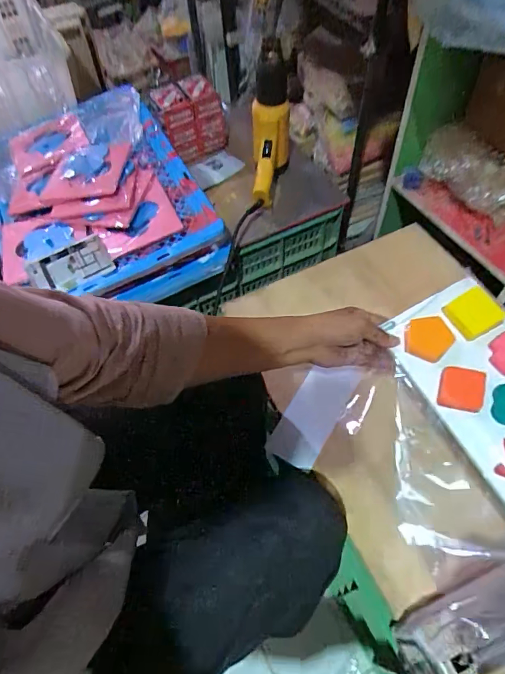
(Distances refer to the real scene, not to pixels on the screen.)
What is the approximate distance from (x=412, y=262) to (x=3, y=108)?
853mm

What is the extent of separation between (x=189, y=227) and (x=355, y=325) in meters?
0.38

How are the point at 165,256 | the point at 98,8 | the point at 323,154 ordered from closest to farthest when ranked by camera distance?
the point at 165,256 → the point at 323,154 → the point at 98,8

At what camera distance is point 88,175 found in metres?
0.78

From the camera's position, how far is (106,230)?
2.389 feet

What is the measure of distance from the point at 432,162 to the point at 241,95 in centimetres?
104.5

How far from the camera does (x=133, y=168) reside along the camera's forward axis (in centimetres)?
76.9

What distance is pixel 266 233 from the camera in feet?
2.78

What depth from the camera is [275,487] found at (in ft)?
1.89

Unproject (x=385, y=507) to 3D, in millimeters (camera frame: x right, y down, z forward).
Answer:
(171, 219, 556)

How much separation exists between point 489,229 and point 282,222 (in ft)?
1.19

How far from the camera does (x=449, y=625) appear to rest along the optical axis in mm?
420

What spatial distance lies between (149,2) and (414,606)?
2.01 meters

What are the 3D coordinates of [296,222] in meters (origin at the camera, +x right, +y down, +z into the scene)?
(0.088, -0.226, 0.851)

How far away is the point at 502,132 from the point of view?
684 millimetres

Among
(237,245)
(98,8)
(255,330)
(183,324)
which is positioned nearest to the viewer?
(183,324)

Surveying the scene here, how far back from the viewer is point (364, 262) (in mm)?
776

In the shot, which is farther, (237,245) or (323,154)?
(323,154)

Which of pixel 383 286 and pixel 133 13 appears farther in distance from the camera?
pixel 133 13

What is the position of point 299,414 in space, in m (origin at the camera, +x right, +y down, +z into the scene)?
(0.067, 0.111, 0.622)

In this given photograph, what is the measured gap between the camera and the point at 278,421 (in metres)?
0.62

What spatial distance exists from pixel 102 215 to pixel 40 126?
31.4 cm

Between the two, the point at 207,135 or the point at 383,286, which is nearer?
the point at 383,286
